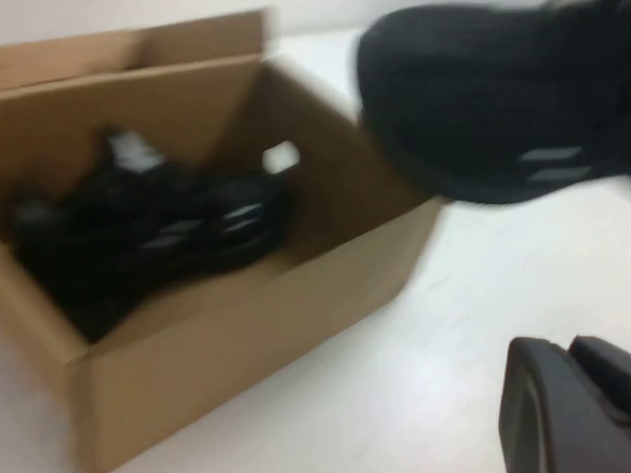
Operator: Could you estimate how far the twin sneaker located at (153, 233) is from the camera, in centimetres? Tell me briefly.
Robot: About 44.7 cm.
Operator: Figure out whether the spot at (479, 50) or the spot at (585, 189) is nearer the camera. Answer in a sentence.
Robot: It's the spot at (479, 50).
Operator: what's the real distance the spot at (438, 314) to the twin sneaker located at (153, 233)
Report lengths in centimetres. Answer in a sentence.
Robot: They're about 24.6 cm apart.
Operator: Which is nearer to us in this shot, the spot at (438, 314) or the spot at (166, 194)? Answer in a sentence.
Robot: That's the spot at (166, 194).
